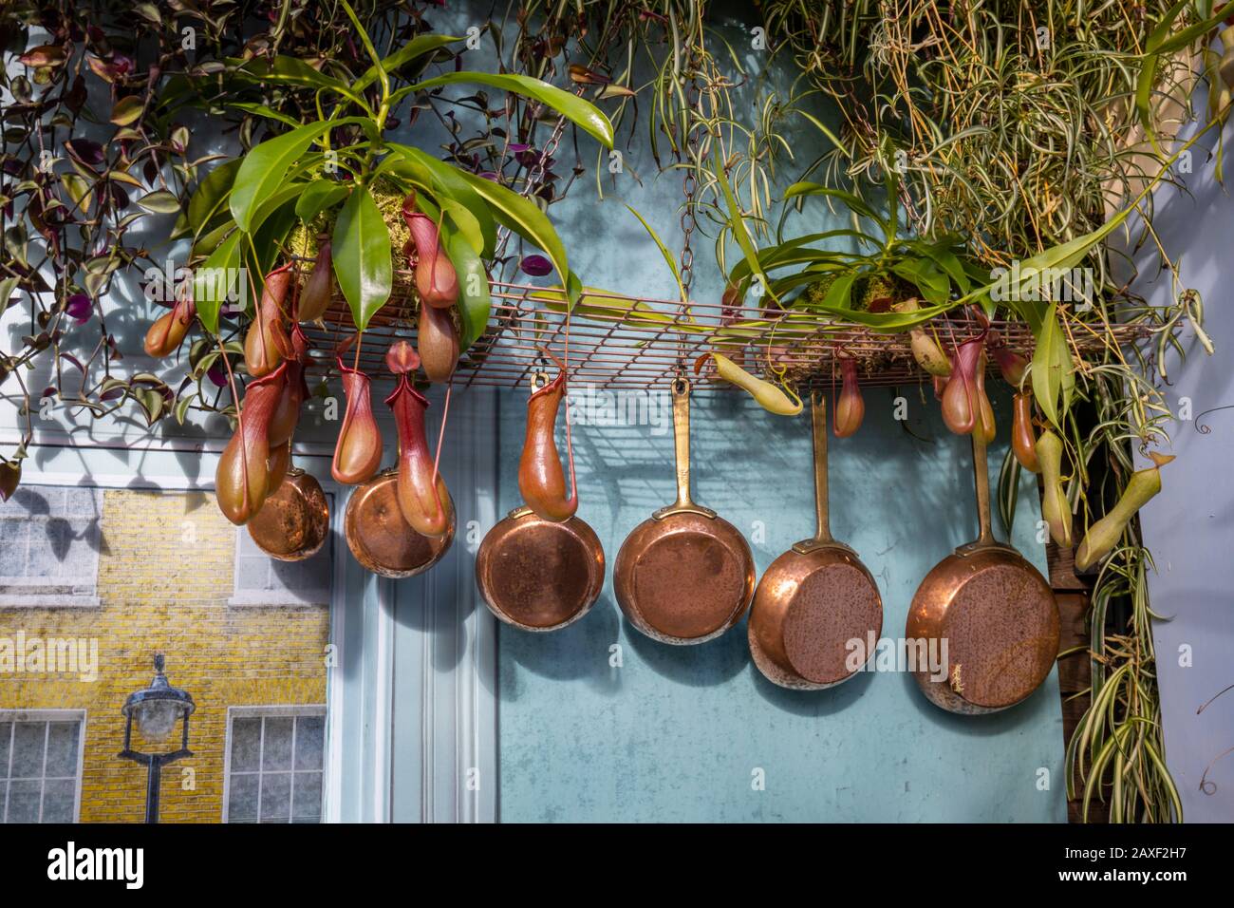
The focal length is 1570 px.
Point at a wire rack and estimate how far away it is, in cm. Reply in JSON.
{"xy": [661, 341], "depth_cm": 176.7}
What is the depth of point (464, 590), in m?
1.86
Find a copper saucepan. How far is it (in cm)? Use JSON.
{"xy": [815, 600], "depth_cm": 191.1}
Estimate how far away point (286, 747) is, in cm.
179.0
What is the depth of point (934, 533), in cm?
204.9
